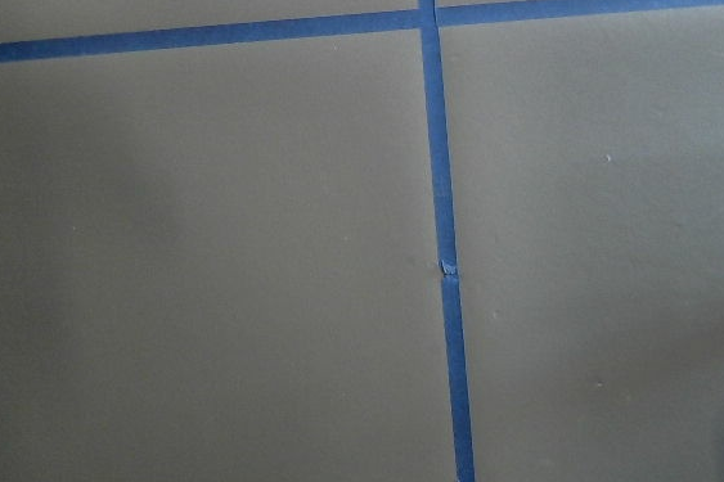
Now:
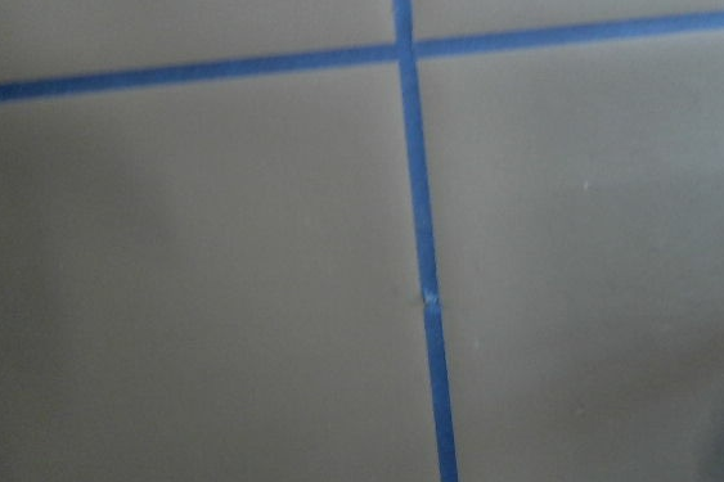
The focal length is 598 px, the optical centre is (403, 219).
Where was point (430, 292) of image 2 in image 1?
[448, 262]
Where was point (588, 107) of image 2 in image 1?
[612, 78]
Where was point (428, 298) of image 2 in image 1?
[446, 269]
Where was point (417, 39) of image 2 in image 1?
[440, 6]
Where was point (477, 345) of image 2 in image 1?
[495, 317]
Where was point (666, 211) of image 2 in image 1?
[689, 185]
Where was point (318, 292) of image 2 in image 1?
[335, 260]
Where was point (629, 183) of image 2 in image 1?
[652, 156]
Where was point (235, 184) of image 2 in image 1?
[254, 149]
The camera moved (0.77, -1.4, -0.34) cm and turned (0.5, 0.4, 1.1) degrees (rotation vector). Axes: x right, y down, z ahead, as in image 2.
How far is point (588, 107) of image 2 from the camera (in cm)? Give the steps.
Match in image 1: (612, 78)
Lens distortion: small
With the camera's turn undone = (612, 78) rotated by (-0.5, -0.4, -1.1) degrees = (604, 80)
Disparity in y = 80 - 107 = -27 px
Pixels from centre = 80 - 219 = -139 px
Depth = (focal length · move down - pixels from centre · move ahead) / disparity = (598 · (-1.4) - (-139) · (-0.34)) / (-27) = (-837.2 - 47.26) / (-27) = -884.46 / (-27) = 32.8 cm
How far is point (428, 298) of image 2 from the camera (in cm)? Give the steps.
Match in image 1: (446, 269)
Lens distortion: small
With the camera's turn undone = (446, 269) rotated by (-0.5, -0.4, -1.1) degrees = (443, 273)
Disparity in y = 273 - 298 = -25 px
Pixels from centre = 273 - 219 = 54 px
Depth = (focal length · move down - pixels from centre · move ahead) / disparity = (598 · (-1.4) - 54 · (-0.34)) / (-25) = (-837.2 - (-18.36)) / (-25) = -818.84 / (-25) = 32.8 cm
